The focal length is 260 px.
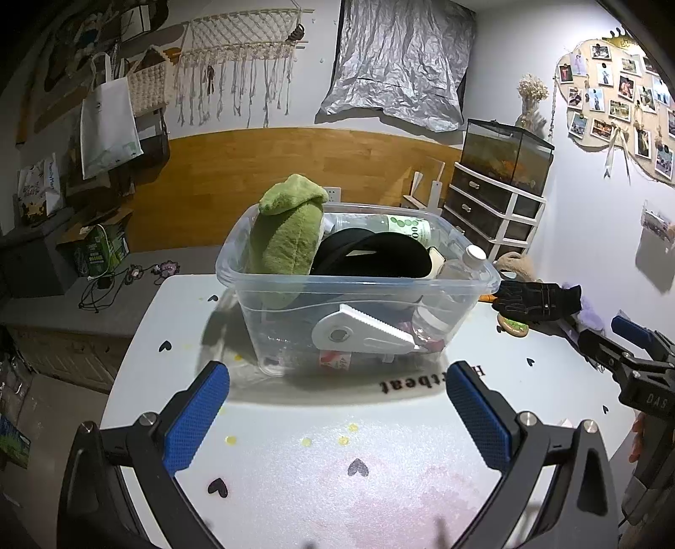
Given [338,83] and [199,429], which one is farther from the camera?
[338,83]

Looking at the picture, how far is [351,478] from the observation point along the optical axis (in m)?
0.280

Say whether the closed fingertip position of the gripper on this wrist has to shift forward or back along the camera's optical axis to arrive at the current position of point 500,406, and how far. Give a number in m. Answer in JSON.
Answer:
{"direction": "back", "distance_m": 0.061}

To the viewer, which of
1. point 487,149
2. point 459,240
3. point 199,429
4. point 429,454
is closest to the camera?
point 199,429

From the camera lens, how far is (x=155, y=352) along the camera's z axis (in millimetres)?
403

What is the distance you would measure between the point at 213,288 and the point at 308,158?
28.34 inches

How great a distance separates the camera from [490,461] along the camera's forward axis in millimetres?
62

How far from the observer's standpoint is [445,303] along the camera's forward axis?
327mm

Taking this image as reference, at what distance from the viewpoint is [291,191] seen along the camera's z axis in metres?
0.318

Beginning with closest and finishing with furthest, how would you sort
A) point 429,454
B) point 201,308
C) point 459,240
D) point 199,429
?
1. point 199,429
2. point 429,454
3. point 459,240
4. point 201,308

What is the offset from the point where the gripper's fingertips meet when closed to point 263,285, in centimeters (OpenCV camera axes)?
(-7.7, -3.9, 13.6)

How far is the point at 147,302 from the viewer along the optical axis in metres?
0.785

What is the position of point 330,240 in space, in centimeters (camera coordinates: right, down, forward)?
(-0.9, -7.6, 40.1)

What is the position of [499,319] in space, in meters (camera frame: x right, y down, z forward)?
(0.408, 0.076, 0.552)

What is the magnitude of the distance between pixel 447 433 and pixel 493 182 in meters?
0.721

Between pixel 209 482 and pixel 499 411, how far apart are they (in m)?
0.360

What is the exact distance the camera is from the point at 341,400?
38.4 centimetres

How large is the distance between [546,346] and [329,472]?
1.944ft

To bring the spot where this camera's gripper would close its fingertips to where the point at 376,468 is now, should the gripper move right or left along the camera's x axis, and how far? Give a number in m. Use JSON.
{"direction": "right", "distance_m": 0.055}

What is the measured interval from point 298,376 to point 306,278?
21.1 centimetres

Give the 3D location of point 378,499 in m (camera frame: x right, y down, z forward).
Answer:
(0.056, 0.274, 0.255)

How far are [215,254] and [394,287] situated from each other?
3.340 feet

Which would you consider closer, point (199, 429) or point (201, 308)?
point (199, 429)

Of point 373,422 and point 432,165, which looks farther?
point 432,165

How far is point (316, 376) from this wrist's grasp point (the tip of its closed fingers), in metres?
0.308

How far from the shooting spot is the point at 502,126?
0.583 meters

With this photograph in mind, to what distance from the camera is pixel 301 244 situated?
1.111 ft
